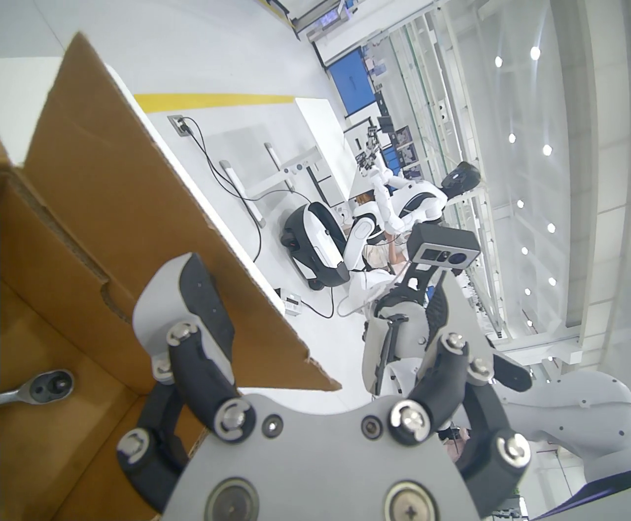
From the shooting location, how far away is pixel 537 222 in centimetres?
570.2

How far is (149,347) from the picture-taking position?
81 millimetres

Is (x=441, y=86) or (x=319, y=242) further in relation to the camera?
(x=441, y=86)

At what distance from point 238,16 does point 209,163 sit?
7.424 feet

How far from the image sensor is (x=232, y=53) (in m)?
2.10

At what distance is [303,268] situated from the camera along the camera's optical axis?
6.396ft

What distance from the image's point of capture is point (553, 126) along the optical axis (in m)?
4.03

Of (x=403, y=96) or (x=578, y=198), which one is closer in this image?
(x=578, y=198)

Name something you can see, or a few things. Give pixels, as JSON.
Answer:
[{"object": "ratchet", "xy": [43, 388]}]

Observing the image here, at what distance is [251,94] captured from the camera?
218.9 centimetres

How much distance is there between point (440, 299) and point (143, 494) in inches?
4.67

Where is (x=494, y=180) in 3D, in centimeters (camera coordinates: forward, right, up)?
(579.7, 435.6, 201.7)

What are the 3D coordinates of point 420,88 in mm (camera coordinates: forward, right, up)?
(5261, 2253, 3968)

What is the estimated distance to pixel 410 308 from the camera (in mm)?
240

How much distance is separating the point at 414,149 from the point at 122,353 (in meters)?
7.07

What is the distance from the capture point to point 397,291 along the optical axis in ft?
0.96

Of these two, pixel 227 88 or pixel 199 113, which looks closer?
pixel 199 113
